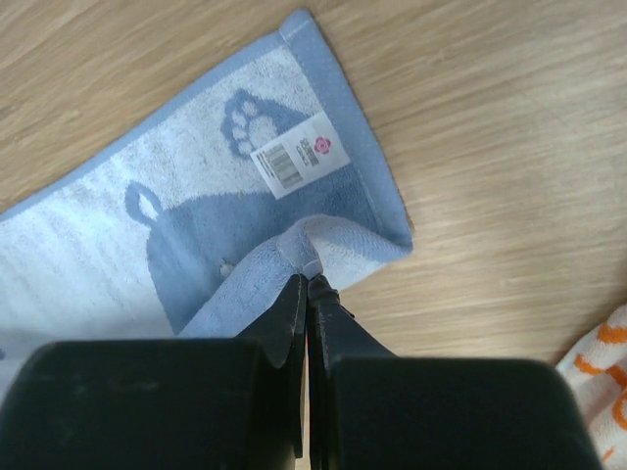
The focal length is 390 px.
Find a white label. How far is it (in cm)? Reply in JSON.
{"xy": [308, 152], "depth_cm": 20.7}
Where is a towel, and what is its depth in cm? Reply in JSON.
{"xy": [256, 181], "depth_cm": 22.5}
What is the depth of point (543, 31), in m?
0.155
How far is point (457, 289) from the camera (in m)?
0.220
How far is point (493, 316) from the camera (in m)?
0.222
